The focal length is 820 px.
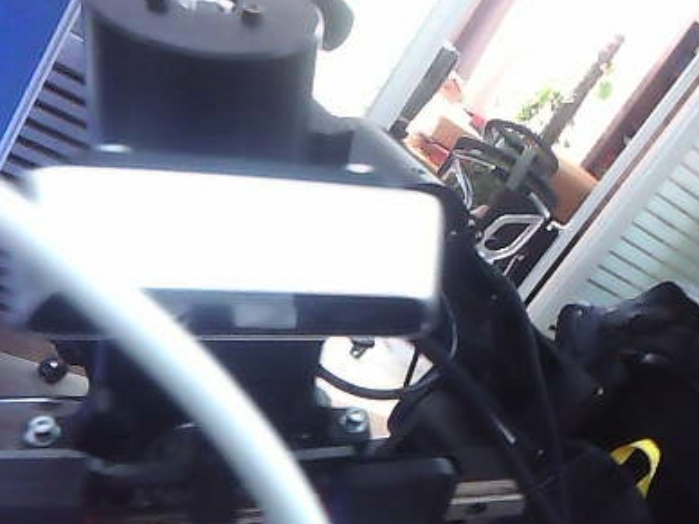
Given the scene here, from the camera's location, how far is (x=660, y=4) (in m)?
2.75

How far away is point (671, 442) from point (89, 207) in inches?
38.33

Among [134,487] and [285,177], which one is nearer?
[285,177]

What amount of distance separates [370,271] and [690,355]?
0.95 meters

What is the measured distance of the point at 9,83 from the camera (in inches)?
28.13

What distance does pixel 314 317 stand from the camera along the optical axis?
0.505ft

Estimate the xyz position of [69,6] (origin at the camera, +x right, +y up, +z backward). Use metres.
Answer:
(-0.222, 0.204, -0.697)

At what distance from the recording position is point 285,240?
152 mm

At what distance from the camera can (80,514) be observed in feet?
0.59

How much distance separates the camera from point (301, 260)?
0.15 metres

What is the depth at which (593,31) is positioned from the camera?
108.69 inches

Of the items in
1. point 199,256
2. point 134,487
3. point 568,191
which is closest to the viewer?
point 199,256

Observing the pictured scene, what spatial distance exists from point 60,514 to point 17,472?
0.01 meters

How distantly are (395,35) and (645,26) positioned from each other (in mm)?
978

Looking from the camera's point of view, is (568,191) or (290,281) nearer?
(290,281)

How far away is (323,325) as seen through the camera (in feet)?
0.51

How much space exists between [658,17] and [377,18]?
1070 mm

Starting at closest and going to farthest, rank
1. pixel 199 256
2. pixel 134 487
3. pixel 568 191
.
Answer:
1. pixel 199 256
2. pixel 134 487
3. pixel 568 191

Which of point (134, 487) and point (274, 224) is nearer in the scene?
point (274, 224)

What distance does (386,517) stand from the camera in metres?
0.20

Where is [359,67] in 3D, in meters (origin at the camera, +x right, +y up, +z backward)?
(0.031, 0.554, -2.380)

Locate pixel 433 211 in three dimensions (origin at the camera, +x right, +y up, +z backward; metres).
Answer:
(0.016, 0.010, -0.161)
